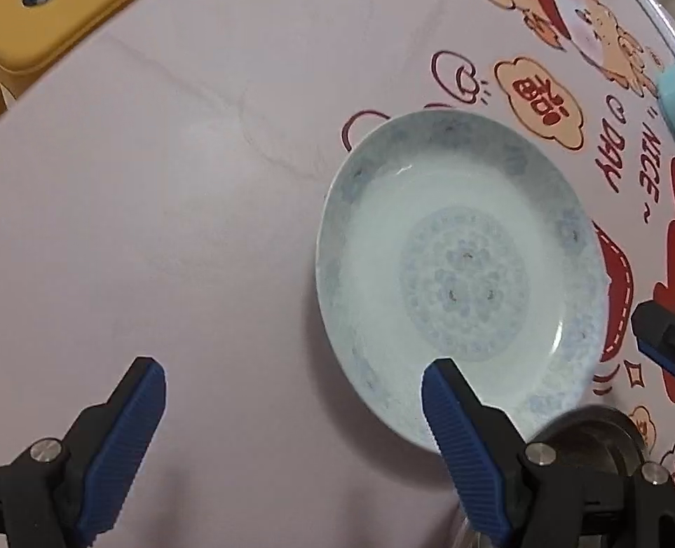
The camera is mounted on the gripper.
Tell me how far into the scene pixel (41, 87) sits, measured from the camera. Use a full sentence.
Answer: The z-distance from the camera to pixel (41, 87) is 18.6 centimetres.
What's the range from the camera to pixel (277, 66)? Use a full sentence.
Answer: Pixel (277, 66) has a depth from the camera of 22.9 centimetres.
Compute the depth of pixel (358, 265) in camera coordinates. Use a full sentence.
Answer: The z-distance from the camera to pixel (358, 265) is 20.8 centimetres.
